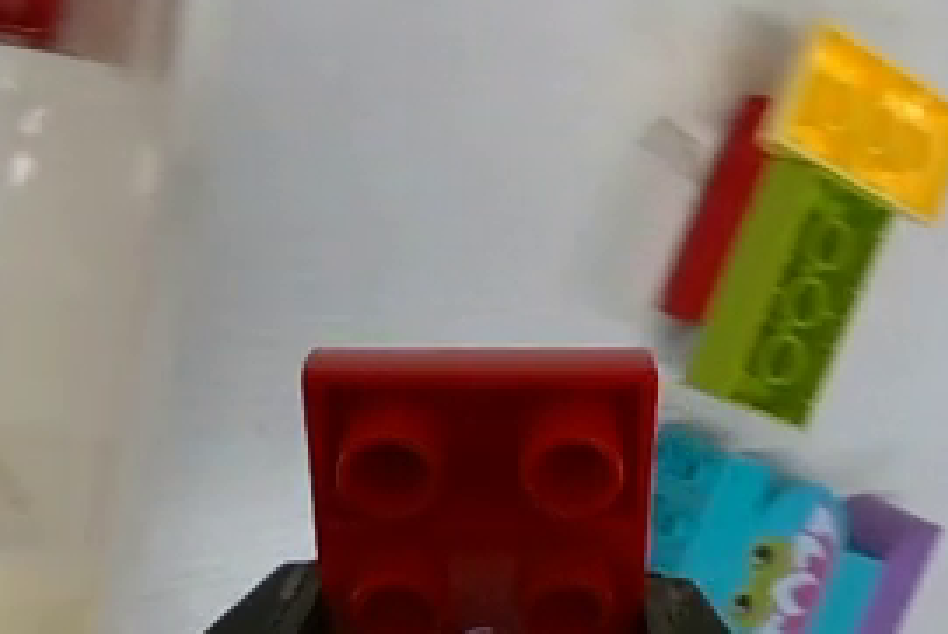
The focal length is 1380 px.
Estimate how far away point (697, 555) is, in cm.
37.7
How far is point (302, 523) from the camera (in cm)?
34.8
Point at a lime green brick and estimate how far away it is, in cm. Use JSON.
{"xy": [809, 236], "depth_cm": 35.2}
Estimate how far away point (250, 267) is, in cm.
32.1
